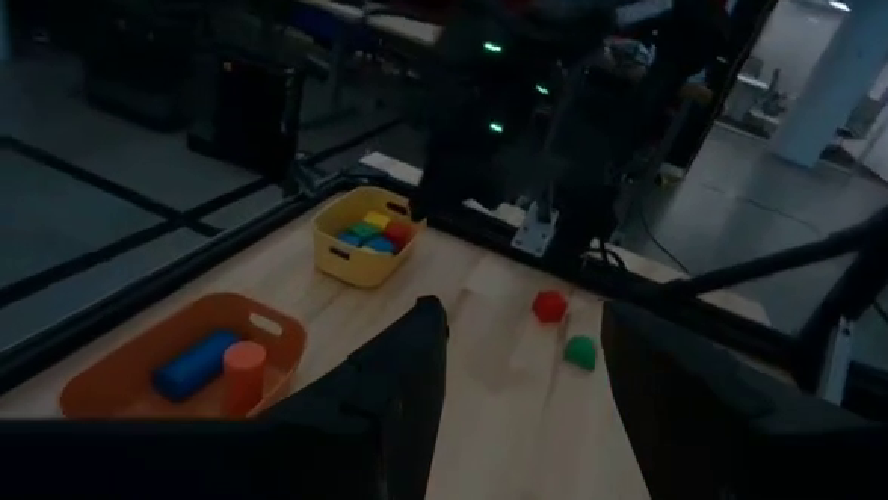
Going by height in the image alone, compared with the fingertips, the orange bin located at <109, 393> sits lower.
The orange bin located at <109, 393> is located 0.386 m from the end effector's fingertips.
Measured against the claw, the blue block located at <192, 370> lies left.
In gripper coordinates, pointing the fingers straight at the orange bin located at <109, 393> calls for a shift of 0.286 m left and 0.170 m down.
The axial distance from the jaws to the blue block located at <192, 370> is 0.230 m.
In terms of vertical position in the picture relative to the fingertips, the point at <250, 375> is further down.
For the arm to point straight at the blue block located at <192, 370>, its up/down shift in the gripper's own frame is 0.175 m down.
